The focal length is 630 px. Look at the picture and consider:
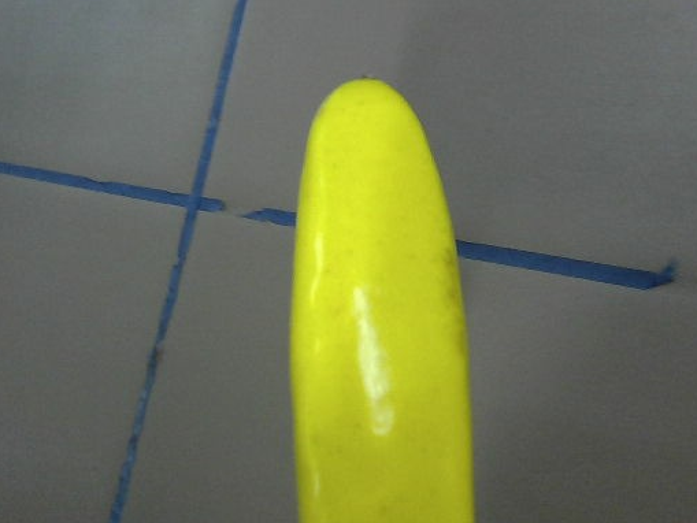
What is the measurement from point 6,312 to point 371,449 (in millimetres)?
483

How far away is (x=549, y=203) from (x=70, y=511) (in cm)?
39.6

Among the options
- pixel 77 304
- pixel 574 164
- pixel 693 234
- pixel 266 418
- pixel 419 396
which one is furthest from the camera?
pixel 77 304

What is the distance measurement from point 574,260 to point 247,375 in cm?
21.9

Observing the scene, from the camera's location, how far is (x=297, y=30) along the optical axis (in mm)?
452

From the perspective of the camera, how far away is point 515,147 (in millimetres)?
381

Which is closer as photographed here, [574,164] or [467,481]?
[467,481]

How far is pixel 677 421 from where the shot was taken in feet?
1.084

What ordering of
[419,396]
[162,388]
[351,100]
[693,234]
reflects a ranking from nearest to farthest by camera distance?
1. [419,396]
2. [351,100]
3. [693,234]
4. [162,388]

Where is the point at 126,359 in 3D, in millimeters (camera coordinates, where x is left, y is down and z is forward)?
(163, 72, 463)

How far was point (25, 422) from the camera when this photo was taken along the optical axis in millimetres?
490

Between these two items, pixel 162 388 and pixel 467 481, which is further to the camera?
pixel 162 388

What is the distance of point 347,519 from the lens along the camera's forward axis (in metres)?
0.128

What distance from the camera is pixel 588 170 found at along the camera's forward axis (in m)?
0.364

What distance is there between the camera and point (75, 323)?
486 millimetres

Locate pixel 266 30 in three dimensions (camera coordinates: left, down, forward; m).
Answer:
(0.061, -0.171, 0.462)

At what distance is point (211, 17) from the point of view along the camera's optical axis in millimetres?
484

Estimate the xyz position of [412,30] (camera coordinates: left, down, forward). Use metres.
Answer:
(-0.043, -0.154, 0.418)

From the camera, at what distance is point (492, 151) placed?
0.386 metres

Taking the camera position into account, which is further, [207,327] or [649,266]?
[207,327]

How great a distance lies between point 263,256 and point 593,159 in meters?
0.216

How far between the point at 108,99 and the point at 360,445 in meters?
0.463

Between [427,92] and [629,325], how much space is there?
184mm
